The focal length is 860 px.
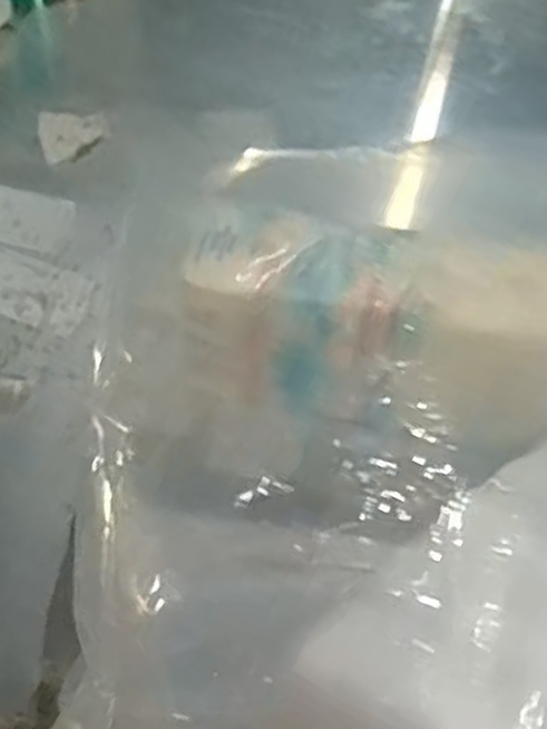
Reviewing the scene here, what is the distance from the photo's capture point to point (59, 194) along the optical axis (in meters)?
0.939

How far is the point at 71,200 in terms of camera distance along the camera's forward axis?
0.929m

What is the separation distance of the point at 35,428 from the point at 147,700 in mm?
291

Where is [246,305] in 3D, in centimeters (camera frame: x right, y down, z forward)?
(-2.3, -4.0, 68.1)

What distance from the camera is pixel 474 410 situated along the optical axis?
670mm

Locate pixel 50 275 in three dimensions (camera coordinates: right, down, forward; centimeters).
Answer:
(-22.1, -8.1, 86.1)

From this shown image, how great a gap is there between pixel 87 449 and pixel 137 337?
4.14 inches

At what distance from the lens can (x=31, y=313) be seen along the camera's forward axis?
0.826m

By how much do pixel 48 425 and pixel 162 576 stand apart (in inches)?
8.77

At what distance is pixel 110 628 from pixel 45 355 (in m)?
0.319

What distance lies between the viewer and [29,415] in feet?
2.462

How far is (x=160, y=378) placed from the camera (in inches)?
30.23

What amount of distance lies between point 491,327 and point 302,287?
14.3 centimetres

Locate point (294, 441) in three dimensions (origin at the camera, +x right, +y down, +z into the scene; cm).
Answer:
(1.6, 7.0, 73.9)

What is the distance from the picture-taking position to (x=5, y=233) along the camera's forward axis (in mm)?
904

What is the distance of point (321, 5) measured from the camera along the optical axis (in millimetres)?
1205

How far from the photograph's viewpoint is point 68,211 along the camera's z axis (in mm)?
921
